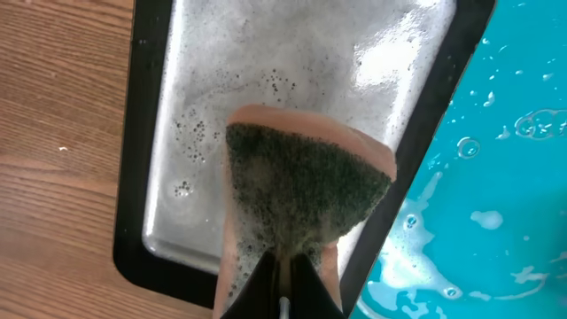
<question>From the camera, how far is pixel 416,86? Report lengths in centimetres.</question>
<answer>18.8</answer>
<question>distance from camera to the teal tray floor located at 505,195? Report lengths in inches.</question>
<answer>8.2</answer>
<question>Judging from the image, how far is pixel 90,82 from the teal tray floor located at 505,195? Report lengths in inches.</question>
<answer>12.8</answer>
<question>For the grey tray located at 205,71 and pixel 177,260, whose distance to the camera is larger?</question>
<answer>pixel 177,260</answer>
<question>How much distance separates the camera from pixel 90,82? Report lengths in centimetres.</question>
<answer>22.3</answer>
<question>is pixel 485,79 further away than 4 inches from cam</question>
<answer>yes</answer>
